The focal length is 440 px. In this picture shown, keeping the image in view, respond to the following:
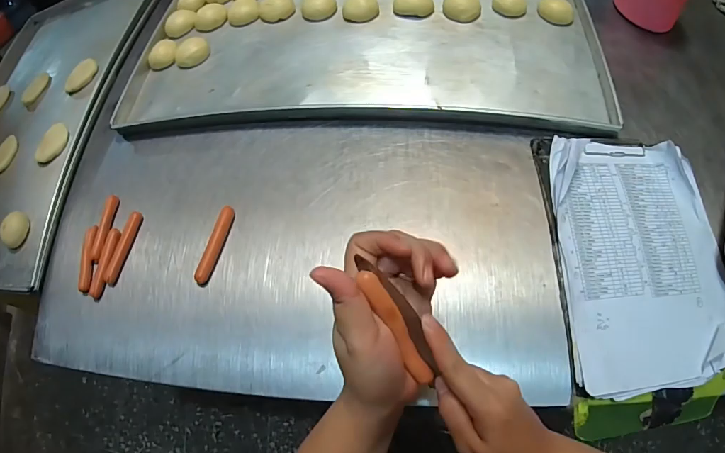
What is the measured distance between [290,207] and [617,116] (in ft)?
1.41

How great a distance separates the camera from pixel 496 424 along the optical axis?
24.6 centimetres

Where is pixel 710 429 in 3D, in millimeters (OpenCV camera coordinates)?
(1215, 660, 1033)

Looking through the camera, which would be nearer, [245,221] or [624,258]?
[624,258]

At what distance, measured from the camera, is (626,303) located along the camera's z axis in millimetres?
399

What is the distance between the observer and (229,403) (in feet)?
4.26

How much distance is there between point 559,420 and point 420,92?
0.42 m

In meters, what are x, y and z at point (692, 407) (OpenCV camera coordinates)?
(0.359, 0.183, 0.343)

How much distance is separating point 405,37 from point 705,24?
628mm

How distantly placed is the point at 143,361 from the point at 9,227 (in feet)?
1.18

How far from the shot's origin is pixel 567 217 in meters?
0.44

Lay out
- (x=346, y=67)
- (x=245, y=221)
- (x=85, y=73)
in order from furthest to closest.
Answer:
(x=85, y=73) → (x=346, y=67) → (x=245, y=221)

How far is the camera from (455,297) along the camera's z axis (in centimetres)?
43.4

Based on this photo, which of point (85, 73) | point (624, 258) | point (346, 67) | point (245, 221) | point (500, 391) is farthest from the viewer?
point (85, 73)

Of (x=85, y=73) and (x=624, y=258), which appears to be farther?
(x=85, y=73)

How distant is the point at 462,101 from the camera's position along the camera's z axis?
532 mm

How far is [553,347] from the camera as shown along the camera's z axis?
401 millimetres

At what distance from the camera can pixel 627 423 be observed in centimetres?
35.6

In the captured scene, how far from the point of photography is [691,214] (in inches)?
16.95

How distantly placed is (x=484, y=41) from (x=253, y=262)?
0.44 metres

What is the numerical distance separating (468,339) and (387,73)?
36.1 cm

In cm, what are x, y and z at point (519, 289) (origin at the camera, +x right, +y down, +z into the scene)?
(16.3, 6.3, 43.0)

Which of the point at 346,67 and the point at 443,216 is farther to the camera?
the point at 346,67
